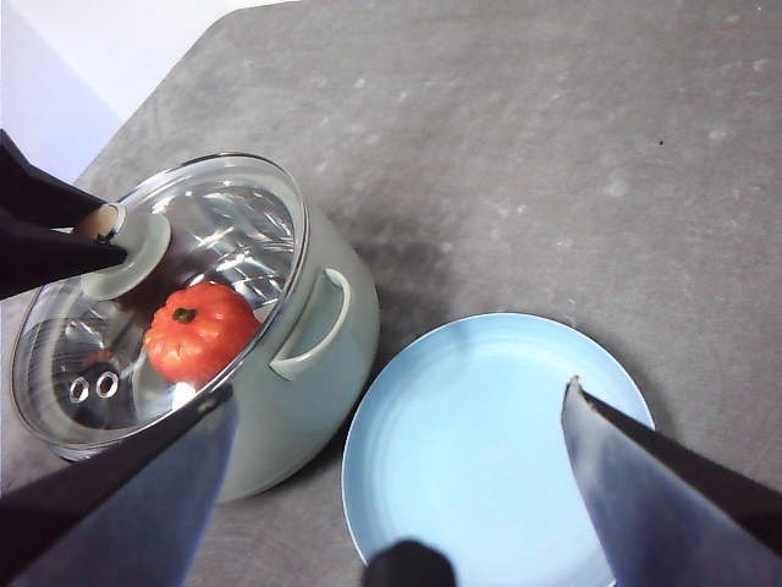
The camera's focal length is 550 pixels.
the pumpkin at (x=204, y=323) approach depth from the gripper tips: 0.242 m.
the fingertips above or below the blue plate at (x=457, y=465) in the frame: Above.
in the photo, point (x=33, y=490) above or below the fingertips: Below.
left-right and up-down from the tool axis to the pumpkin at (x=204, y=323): Left: 0.139 m and down: 0.090 m.
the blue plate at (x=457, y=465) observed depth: 0.370 m.
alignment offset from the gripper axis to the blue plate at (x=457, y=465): Right: 0.039 m and down: 0.170 m.
